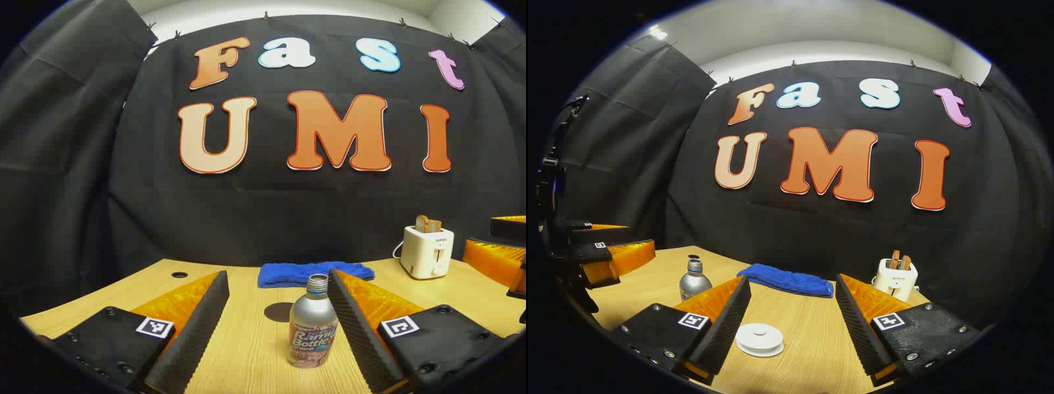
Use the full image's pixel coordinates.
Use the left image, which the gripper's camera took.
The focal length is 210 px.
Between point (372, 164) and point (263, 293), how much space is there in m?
0.57

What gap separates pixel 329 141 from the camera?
25.33 inches

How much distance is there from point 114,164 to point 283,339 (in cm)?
91.8

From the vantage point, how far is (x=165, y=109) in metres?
0.75

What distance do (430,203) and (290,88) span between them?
709mm

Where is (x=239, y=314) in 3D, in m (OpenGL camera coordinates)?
(-0.055, -0.298, -0.395)

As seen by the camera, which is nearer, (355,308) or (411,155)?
(355,308)

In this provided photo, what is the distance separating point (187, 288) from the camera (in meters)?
0.12

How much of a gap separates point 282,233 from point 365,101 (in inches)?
24.39

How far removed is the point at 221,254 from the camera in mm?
720

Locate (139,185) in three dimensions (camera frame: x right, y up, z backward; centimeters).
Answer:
(-49.6, 4.8, -73.4)

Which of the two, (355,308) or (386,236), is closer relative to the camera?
(355,308)

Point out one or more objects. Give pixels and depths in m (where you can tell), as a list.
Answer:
- wooden table (248, 365)
- water bottle (312, 322)
- blue cloth (305, 271): 0.597 m
- toaster (427, 251): 0.423 m

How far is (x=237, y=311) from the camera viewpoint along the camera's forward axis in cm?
40.9

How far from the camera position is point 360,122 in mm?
627

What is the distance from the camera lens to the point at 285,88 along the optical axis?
66.9 centimetres

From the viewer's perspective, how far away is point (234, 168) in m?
0.70
